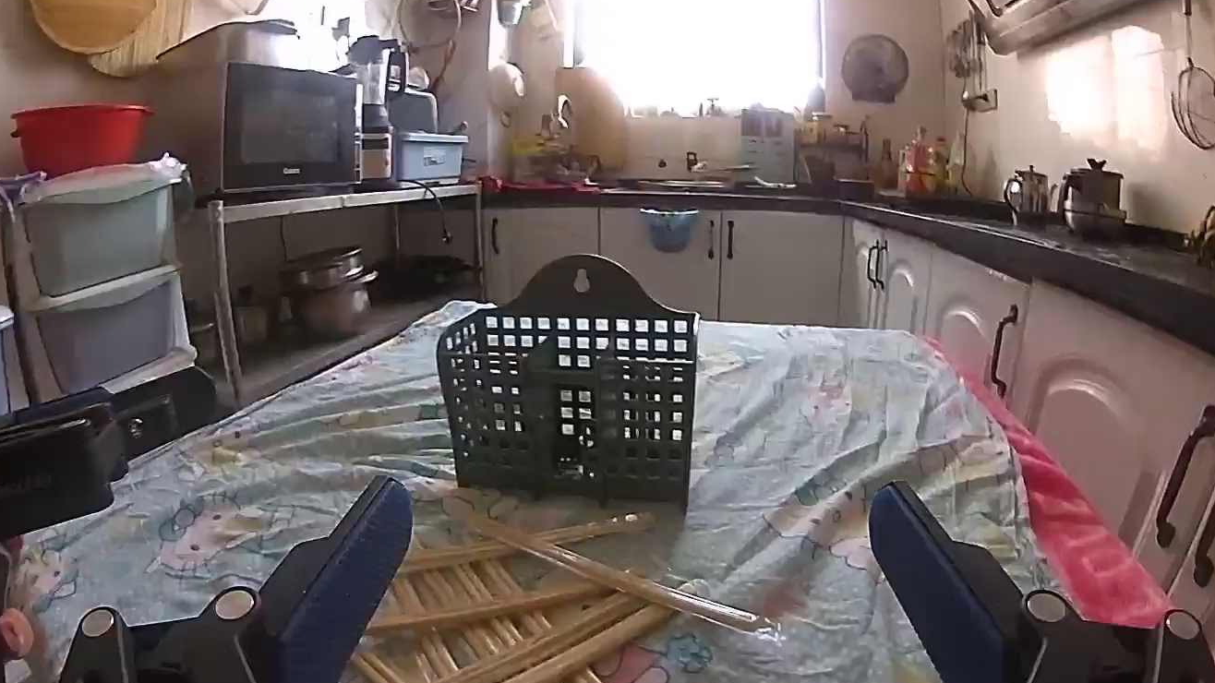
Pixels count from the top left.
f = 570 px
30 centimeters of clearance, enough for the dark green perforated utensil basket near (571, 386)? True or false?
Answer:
true
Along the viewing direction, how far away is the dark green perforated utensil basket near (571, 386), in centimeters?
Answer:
36.8 centimeters
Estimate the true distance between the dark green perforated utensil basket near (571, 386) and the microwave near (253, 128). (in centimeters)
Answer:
96.8 centimeters
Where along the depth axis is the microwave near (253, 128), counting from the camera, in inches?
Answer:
34.1 inches
